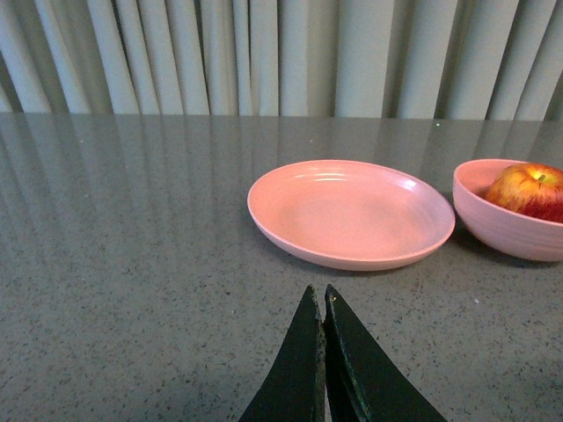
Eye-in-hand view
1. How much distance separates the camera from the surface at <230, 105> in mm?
706
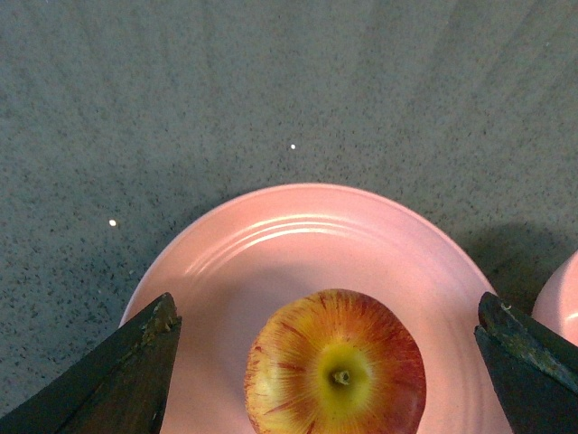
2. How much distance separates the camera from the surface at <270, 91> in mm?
307
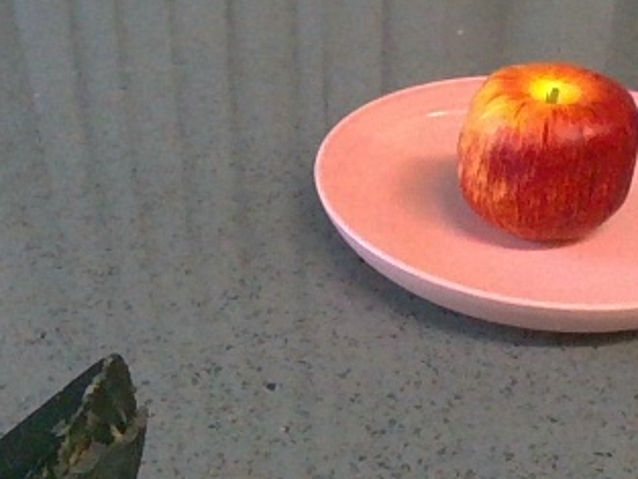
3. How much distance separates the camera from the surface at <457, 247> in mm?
328
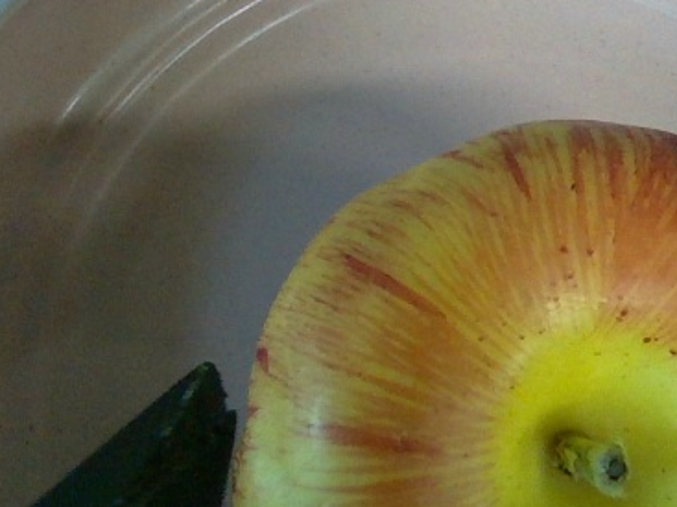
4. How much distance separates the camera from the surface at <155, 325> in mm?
133
